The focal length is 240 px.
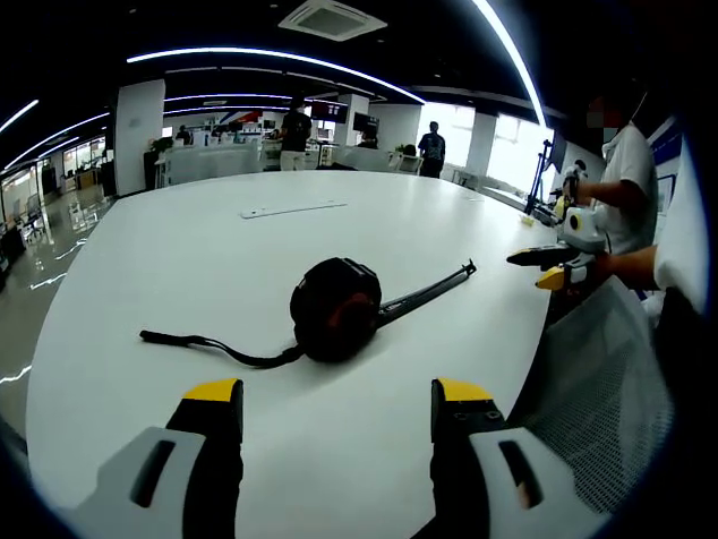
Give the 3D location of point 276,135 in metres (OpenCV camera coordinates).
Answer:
(-1.159, -1.947, 2.920)

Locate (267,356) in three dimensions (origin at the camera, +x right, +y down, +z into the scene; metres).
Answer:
(-0.086, 0.082, 0.205)

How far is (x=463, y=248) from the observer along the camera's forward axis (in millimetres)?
532

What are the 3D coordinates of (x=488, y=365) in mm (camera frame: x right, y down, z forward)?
(150, 108, 231)

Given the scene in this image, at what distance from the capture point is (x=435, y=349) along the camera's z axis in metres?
0.25

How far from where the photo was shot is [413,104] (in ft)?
18.49

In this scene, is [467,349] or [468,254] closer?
[467,349]

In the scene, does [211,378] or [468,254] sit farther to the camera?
[468,254]

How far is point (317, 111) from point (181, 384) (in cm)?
424.2

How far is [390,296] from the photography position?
1.050 ft

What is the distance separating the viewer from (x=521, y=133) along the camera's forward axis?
3992mm

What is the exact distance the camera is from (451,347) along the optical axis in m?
0.25

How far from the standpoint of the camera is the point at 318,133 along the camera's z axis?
362.8 cm

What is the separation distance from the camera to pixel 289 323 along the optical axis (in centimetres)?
24.7

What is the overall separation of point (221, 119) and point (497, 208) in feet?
23.10

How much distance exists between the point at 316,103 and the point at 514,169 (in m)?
4.45

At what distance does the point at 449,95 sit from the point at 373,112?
2555 millimetres

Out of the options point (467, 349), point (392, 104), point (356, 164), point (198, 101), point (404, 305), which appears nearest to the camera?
point (467, 349)

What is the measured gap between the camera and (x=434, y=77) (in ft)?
13.79

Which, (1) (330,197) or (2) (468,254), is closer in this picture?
(2) (468,254)

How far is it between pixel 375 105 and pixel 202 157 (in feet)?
24.11

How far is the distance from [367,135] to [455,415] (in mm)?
3858

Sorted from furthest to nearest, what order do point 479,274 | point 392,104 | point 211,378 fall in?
1. point 392,104
2. point 479,274
3. point 211,378
